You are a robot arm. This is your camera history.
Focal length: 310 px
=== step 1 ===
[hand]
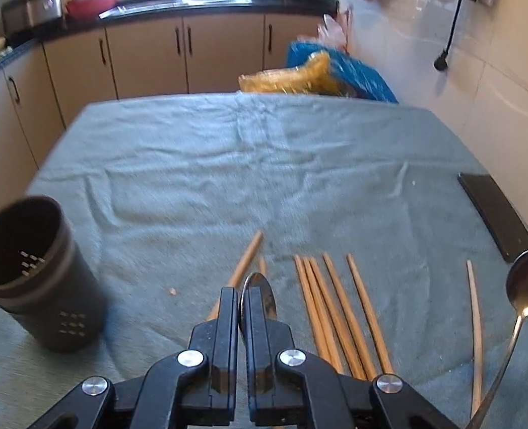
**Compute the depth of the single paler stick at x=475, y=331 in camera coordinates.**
23 centimeters.

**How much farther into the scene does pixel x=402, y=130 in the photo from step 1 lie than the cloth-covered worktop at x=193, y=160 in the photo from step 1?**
11 centimeters.

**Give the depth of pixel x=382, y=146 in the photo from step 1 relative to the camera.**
45 centimeters.

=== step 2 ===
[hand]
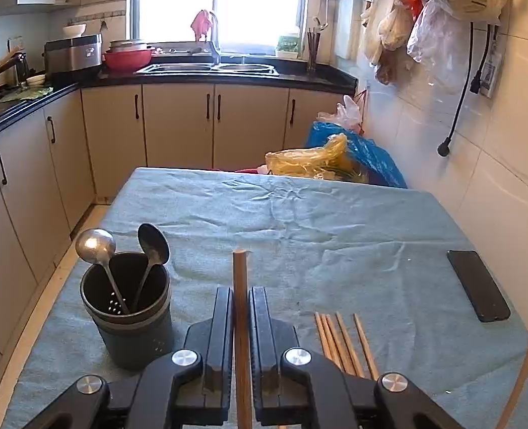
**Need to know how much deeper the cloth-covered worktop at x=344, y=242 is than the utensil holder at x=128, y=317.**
28 centimeters.

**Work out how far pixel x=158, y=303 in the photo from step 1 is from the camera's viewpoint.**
24 centimeters.

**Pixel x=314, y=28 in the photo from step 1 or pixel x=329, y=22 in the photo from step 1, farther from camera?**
Pixel x=314, y=28 in the photo from step 1.

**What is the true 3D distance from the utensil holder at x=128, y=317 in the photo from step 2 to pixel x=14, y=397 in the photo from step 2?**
18 centimeters.

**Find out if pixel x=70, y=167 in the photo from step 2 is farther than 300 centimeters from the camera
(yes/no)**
No.

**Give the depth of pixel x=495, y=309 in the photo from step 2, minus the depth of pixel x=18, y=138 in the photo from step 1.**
-61 centimeters.

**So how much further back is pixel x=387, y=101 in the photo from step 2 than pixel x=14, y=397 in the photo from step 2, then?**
93 centimeters.

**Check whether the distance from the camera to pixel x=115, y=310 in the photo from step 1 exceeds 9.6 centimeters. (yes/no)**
Yes.

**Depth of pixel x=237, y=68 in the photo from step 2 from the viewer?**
152 centimeters.

